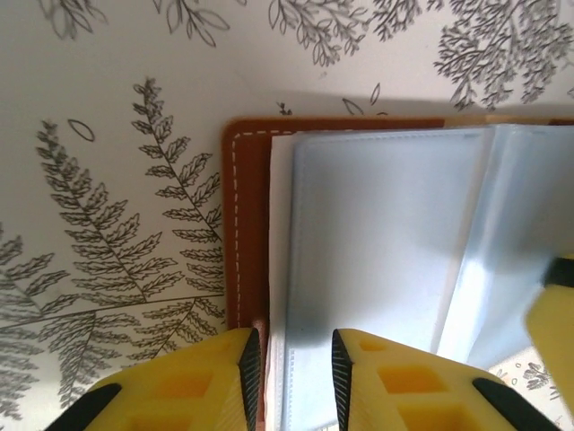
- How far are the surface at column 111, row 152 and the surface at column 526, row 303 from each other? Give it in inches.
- It comes to 6.1 in.
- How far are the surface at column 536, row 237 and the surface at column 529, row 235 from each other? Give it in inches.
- It comes to 0.2 in.
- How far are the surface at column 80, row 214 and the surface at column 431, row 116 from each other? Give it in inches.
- It comes to 3.5 in.
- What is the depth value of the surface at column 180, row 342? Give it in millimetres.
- Depth: 94 mm.
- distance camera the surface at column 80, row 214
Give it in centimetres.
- I'd estimate 7.2 cm.
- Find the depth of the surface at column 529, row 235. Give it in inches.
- Around 4.9 in.
